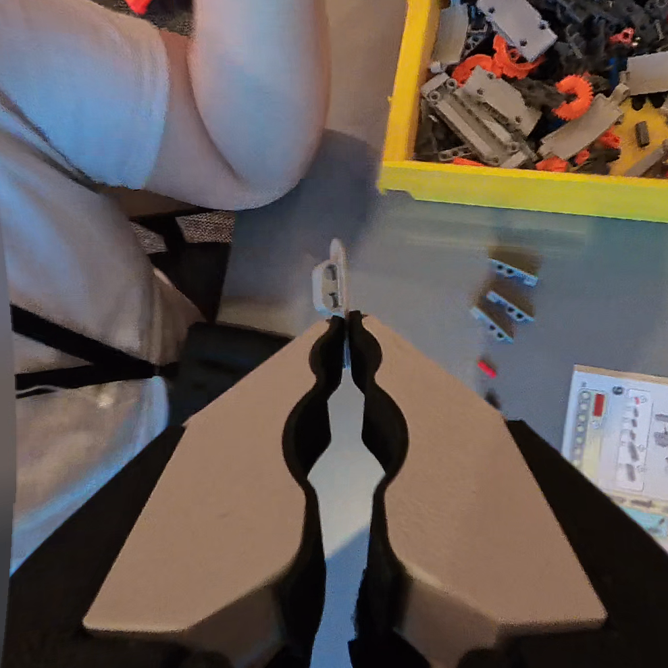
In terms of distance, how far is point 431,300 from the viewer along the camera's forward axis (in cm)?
42.2

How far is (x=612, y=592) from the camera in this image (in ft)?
0.212

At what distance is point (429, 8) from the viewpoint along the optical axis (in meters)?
0.393

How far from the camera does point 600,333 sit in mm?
386

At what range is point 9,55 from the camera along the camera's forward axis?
32.6 centimetres

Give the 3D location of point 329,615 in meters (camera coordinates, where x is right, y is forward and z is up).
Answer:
(-0.003, 0.415, -0.224)

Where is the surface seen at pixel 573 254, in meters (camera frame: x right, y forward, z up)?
(0.177, 0.397, 0.056)

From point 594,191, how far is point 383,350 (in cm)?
27.2

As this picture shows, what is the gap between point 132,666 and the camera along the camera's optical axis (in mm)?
59

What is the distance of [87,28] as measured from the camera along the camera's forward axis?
0.347 m

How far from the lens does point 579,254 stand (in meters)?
0.396

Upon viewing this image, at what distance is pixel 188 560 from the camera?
7.1 centimetres

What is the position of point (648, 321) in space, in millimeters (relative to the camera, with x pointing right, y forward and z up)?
(224, 378, 7)
